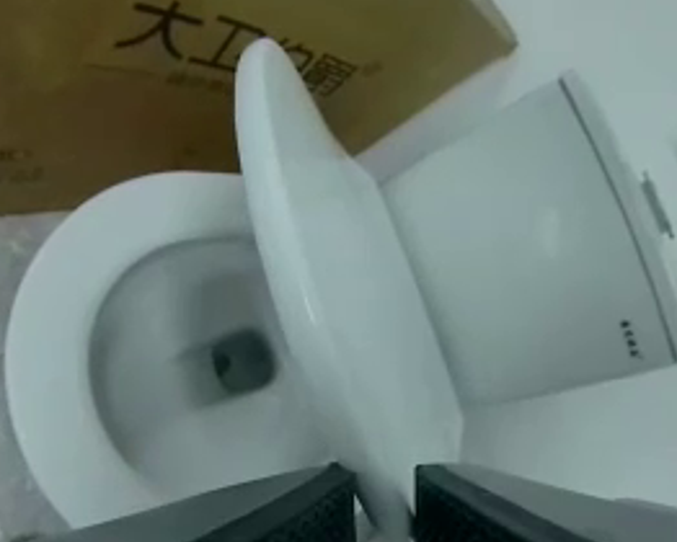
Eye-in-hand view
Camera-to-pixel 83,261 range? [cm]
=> I'd estimate 26.1 cm.
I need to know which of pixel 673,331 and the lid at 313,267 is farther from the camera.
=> That's pixel 673,331.
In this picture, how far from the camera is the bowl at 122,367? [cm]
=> 34.2 cm from the camera.
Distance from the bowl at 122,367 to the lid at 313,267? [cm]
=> The distance is about 31.8 cm.
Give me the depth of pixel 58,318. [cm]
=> 23.7 cm, roughly.
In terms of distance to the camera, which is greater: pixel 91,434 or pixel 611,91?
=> Pixel 611,91.
